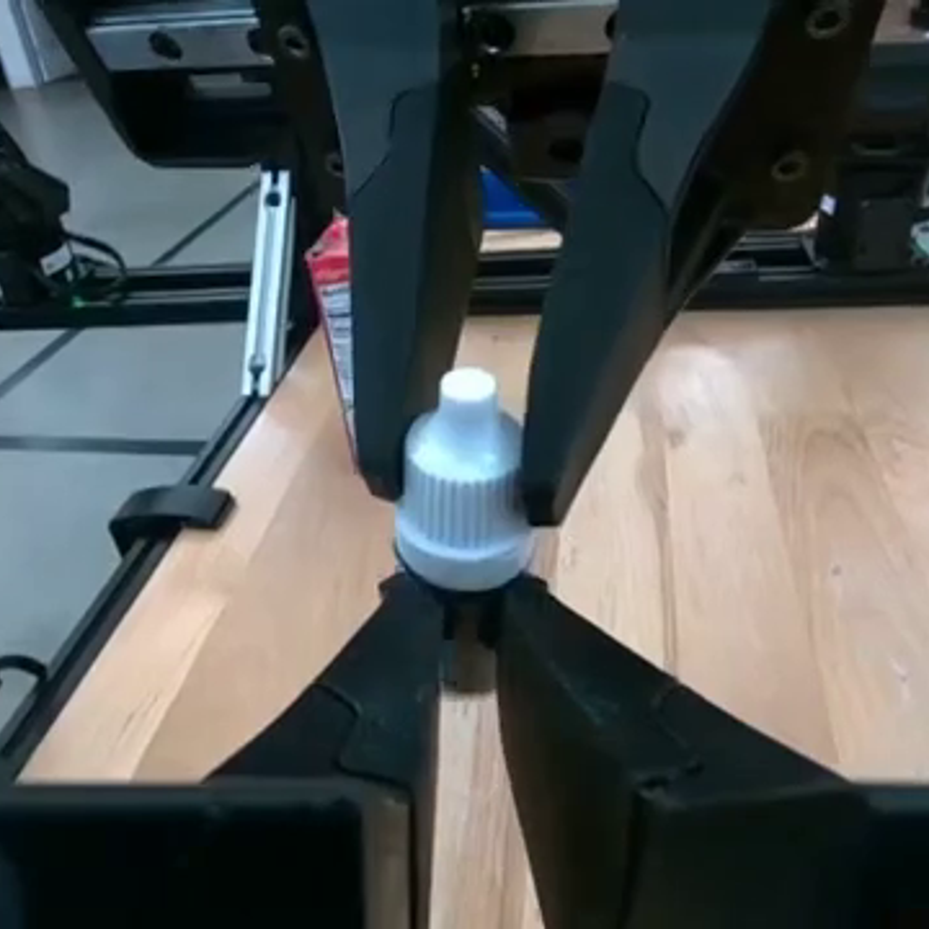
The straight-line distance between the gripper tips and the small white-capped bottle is 2.4 centimeters.
